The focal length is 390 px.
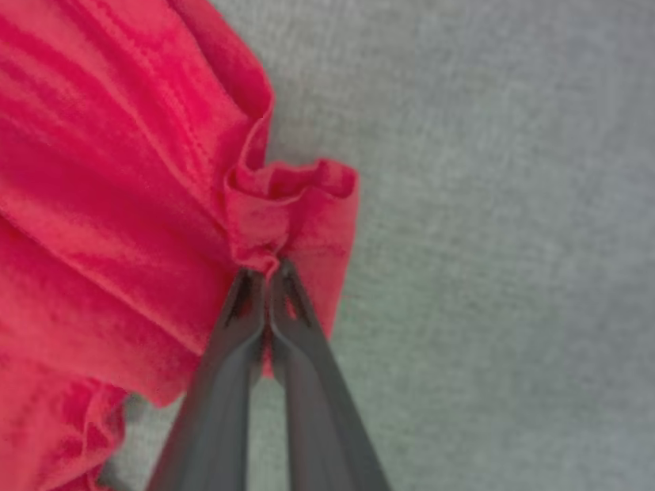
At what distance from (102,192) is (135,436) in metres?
0.080

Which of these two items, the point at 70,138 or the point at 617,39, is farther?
the point at 617,39

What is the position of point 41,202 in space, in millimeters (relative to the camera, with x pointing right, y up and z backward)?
(-75, 11, -90)

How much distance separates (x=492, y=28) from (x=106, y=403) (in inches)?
5.83

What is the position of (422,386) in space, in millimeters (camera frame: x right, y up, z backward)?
(30, -45, -128)

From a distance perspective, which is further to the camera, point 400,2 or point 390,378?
point 390,378

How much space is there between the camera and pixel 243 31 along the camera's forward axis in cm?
9.6

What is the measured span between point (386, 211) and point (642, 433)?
4.96 inches

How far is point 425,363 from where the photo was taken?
4.97 inches

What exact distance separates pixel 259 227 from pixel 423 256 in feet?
0.162

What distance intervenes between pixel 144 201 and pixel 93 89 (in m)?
0.033

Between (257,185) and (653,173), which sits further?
(653,173)

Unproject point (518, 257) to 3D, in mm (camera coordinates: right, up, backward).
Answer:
(55, -4, -124)

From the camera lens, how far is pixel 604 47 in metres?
0.117

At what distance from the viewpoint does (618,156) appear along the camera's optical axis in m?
0.124

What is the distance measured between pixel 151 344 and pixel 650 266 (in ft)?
0.502

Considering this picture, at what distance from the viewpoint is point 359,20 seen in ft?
0.336

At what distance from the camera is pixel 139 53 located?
93 mm

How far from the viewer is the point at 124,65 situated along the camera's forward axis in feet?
0.310

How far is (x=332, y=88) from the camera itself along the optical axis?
10.4 centimetres

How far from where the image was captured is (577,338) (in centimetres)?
13.4
